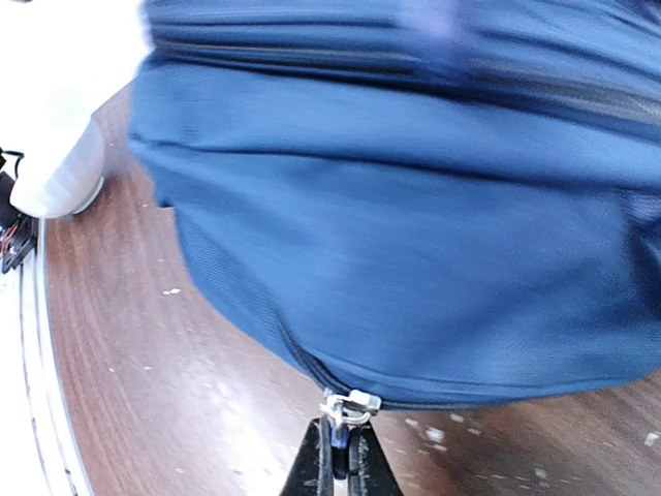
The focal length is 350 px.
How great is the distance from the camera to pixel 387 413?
0.137m

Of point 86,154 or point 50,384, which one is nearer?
point 50,384

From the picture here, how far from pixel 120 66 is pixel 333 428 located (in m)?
0.653

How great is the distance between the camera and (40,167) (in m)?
0.228

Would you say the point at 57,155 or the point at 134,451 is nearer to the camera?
the point at 134,451

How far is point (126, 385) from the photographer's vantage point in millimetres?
175

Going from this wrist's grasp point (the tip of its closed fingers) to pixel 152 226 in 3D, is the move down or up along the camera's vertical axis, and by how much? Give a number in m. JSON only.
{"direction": "up", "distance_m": 0.069}

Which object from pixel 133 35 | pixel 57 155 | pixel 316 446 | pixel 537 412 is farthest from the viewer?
pixel 133 35

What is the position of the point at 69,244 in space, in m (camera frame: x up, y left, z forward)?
(0.002, 0.259, 0.273)

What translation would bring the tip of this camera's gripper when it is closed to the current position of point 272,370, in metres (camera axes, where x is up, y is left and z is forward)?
(-0.006, 0.032, 0.069)

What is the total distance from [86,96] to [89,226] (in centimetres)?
37.1

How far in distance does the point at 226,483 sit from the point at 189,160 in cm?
14.4

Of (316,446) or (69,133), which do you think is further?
(69,133)

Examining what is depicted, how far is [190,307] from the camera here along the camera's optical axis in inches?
7.61

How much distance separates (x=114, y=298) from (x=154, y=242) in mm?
52

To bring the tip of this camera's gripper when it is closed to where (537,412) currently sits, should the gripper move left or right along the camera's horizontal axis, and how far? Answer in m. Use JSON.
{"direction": "right", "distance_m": 0.082}

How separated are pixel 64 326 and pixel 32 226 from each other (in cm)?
18.5

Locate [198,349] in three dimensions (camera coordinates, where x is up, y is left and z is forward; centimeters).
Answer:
(-5.7, 7.5, 17.7)

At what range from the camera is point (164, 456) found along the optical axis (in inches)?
5.80

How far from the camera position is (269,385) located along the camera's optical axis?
0.157 meters

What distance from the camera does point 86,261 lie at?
0.250 metres

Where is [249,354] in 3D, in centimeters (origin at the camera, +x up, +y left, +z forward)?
(-5.5, 4.4, 16.8)

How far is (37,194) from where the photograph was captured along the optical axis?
0.765 ft

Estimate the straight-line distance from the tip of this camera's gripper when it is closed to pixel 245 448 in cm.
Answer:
7.8

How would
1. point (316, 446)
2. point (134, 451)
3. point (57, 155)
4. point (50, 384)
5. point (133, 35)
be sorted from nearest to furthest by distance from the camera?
1. point (316, 446)
2. point (134, 451)
3. point (50, 384)
4. point (57, 155)
5. point (133, 35)

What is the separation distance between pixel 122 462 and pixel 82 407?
0.184ft

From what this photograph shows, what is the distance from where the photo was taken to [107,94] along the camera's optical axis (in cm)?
48.7
